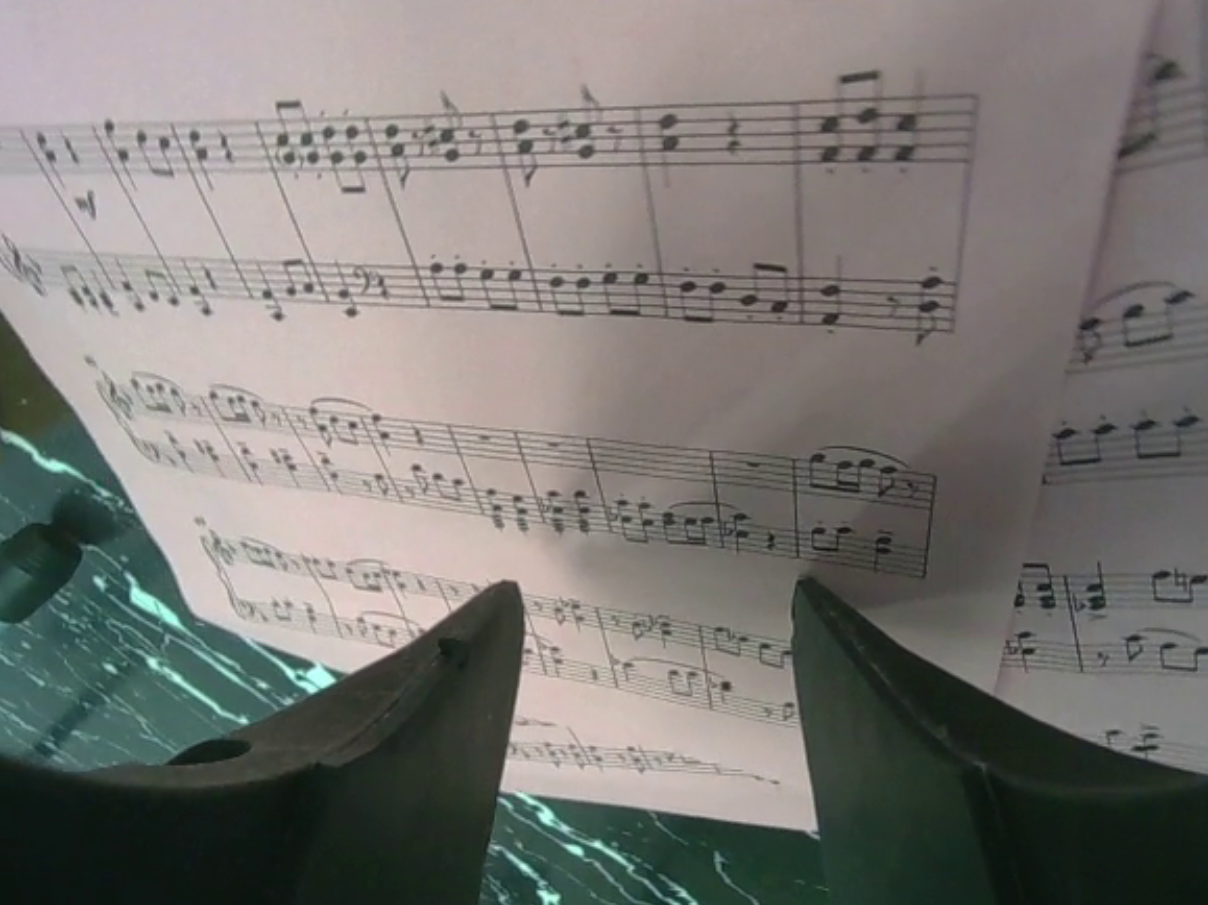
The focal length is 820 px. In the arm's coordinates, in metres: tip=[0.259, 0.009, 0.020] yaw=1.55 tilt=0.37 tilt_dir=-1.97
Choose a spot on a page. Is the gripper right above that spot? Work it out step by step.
Page: pixel (647, 305)
Where the gripper would land: (673, 569)
Gap right in the picture ~ -0.004 m
Gap up in the picture ~ 0.056 m
Picture right, in the arm's axes = (cos(yaw), sin(yaw)) = (cos(1.55), sin(1.55)) = (0.021, 1.000)
Picture up, in the arm's axes = (-sin(yaw), cos(yaw)) = (-1.000, 0.021)
Move = gap right * picture right + gap up * picture up = -0.004 * (0.021, 1.000) + 0.056 * (-1.000, 0.021) = (-0.056, -0.003) m
New position = tip + move = (0.259, 0.009) + (-0.056, -0.003) = (0.203, 0.006) m
Distance to move = sqrt((-0.056)**2 + (-0.003)**2) = 0.056 m
Lined up (within 0.02 m)? 0.056 >= 0.02, so no
